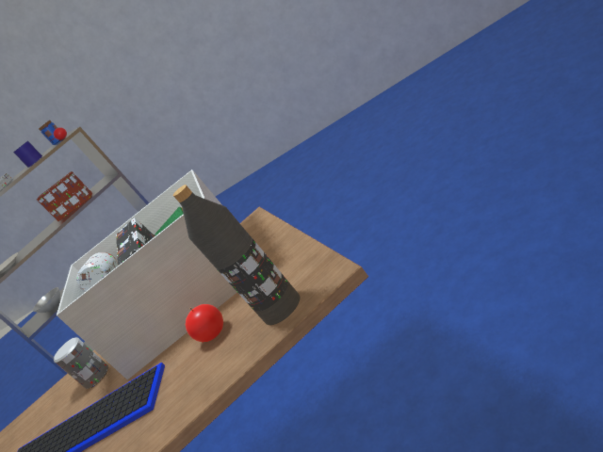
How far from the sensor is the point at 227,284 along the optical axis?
4.342 ft

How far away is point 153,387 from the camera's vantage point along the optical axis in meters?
1.20

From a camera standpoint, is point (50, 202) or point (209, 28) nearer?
point (50, 202)

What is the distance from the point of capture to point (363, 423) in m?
1.92

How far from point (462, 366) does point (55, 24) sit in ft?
12.71

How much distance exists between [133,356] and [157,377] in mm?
124

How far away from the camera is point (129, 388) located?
124.9 cm

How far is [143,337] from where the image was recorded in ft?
4.29

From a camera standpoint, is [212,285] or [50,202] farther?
[50,202]

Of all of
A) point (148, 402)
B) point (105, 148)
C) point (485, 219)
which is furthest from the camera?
point (105, 148)

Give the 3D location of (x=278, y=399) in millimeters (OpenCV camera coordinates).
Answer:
(-90, 680, 2291)

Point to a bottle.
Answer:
[237, 257]

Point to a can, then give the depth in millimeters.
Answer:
[81, 363], 1383 millimeters

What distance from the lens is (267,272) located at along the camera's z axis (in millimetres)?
1089

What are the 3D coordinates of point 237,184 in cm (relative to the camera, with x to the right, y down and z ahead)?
(-52.4, -34.5, 482.8)

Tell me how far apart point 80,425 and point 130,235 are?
421 millimetres

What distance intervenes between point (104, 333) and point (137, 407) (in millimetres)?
200

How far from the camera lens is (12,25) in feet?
14.16

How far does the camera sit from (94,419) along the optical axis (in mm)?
1235
